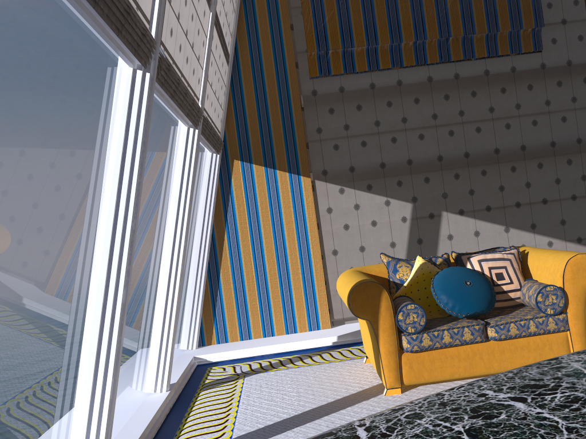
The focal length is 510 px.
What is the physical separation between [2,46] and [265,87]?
70.8 ft

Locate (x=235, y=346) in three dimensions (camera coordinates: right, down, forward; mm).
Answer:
(-722, 1287, 5359)

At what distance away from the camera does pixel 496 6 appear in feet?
18.4

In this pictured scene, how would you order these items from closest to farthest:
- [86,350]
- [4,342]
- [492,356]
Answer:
[492,356] → [86,350] → [4,342]

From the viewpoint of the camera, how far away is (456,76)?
18.9 ft

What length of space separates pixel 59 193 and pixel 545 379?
24565mm

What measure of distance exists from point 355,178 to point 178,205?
7.56 ft

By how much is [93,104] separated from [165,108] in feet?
10.5

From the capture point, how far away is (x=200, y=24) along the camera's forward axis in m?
3.78

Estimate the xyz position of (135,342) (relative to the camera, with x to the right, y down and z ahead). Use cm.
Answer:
(-764, 535, 2303)

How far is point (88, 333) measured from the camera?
6.59m

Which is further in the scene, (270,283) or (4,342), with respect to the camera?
(4,342)

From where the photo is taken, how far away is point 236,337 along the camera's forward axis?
5593 mm

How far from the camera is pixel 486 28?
221 inches

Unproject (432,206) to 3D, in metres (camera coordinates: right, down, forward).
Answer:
(1.45, -0.21, 5.73)

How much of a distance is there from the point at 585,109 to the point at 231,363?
191 inches

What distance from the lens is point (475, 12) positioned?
5609mm

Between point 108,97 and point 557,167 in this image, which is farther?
point 108,97

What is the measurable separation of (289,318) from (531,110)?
3.63 meters

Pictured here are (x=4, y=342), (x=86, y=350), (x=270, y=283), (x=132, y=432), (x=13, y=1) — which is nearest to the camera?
(x=132, y=432)

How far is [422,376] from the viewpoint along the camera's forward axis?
3.58 metres

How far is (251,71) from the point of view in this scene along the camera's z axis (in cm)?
561

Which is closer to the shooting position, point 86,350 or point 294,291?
point 294,291
